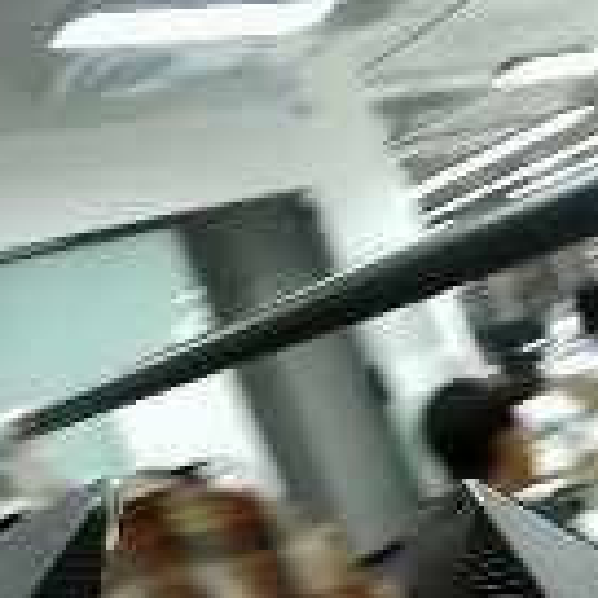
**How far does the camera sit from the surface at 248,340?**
about 50.0 centimetres

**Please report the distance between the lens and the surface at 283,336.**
about 48.4 centimetres

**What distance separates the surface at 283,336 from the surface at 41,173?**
about 293.0 centimetres

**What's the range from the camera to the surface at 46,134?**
about 330.2 centimetres

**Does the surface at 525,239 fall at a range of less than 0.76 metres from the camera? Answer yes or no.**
yes

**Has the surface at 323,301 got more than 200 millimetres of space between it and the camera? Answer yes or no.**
yes

